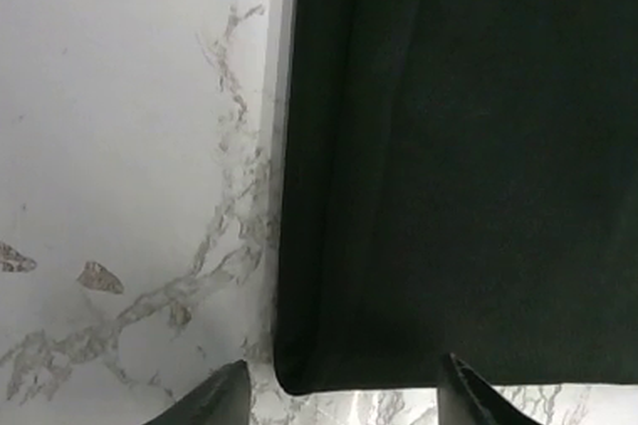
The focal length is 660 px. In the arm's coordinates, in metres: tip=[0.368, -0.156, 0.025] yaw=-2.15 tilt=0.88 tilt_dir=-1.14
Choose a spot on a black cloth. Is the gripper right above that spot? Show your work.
Black cloth: at (566, 101)
Spot straight below the gripper: (323, 371)
Gap right in the picture ~ 0.080 m
Gap up in the picture ~ 0.066 m
Picture right, in the arm's axes = (cos(yaw), sin(yaw)) = (cos(-2.15), sin(-2.15)) = (-0.547, -0.837)
Picture up, in the arm's axes = (-sin(yaw), cos(yaw)) = (0.837, -0.547)
Move = gap right * picture right + gap up * picture up = 0.080 * (-0.547, -0.837) + 0.066 * (0.837, -0.547) = (0.011, -0.103) m
Goal = tip + move = (0.368, -0.156) + (0.011, -0.103) = (0.379, -0.259) m
Distance to move = sqrt(0.011**2 + (-0.103)**2) = 0.104 m
Lined up (within 0.02 m)? 0.104 >= 0.02, so no
